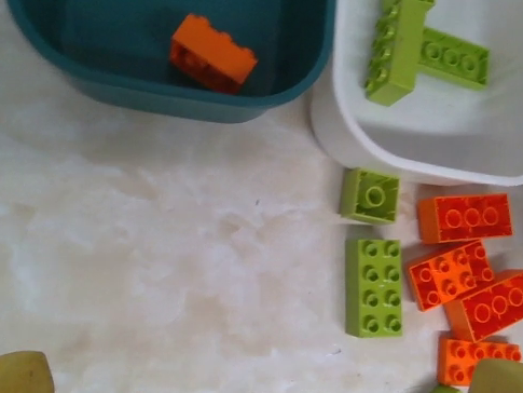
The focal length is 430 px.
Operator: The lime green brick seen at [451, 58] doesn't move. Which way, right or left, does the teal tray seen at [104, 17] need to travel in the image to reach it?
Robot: right
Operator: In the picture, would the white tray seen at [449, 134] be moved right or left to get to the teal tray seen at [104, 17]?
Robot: left
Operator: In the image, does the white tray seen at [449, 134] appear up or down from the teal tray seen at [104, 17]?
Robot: down
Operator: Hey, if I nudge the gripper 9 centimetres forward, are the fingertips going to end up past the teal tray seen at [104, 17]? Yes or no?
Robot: no
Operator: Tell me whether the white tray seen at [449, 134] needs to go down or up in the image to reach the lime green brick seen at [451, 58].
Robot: up
